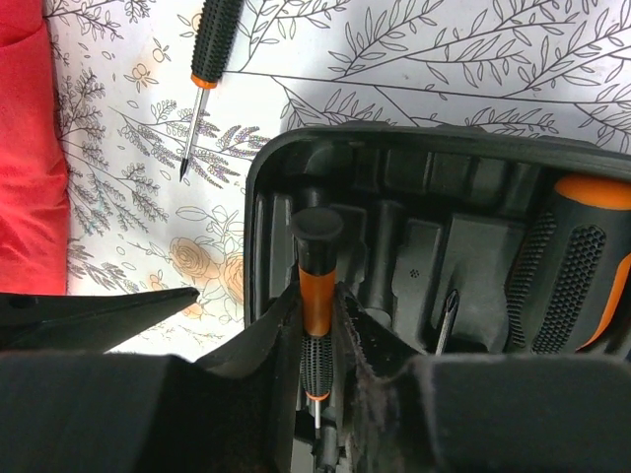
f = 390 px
Are my fingertips within 0.17 m of the screwdriver at (215, 24)? Reply YES or NO.
=> YES
How far must I translate sideways so my jaws align with the red cloth at (34, 171)? Tell me briefly.
=> Something like 0.159 m left.
In gripper-forward terms, how far away is the red cloth at (34, 171) from the tips? Tell me briefly.
=> Estimated 0.084 m.
